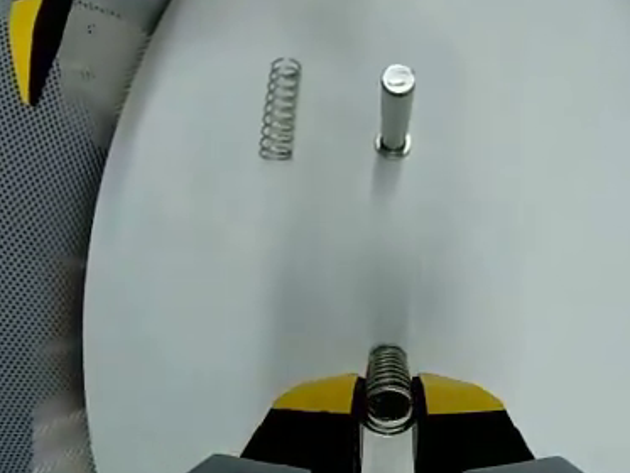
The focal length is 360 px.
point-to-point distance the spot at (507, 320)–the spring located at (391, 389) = 0.07 m
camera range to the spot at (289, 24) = 0.18 m
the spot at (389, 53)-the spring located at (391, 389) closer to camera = the spring located at (391, 389)
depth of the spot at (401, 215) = 0.15 m
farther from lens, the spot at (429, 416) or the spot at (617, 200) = the spot at (617, 200)
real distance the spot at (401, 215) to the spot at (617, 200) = 0.12 m
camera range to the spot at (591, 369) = 0.13 m
